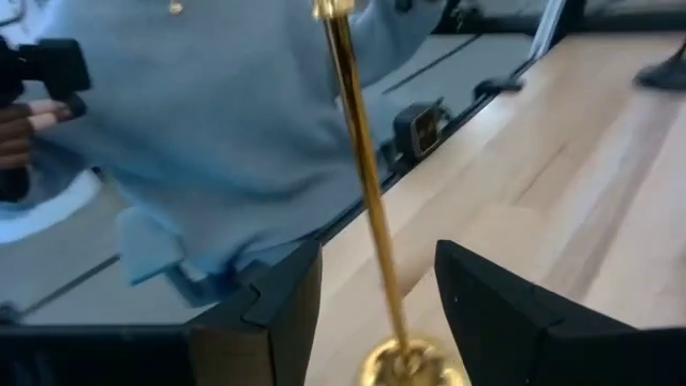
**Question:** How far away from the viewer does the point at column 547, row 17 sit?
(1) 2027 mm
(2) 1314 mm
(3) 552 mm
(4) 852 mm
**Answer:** 3

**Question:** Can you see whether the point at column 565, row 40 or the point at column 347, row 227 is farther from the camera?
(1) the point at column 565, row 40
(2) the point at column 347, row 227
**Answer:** 1

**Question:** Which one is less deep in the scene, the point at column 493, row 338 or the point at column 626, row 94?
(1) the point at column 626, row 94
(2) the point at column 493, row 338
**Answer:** 2

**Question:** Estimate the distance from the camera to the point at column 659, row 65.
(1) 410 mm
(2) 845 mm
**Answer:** 1

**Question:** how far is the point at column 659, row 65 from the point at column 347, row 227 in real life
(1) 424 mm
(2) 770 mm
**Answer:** 1

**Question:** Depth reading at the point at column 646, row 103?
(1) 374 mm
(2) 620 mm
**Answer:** 1

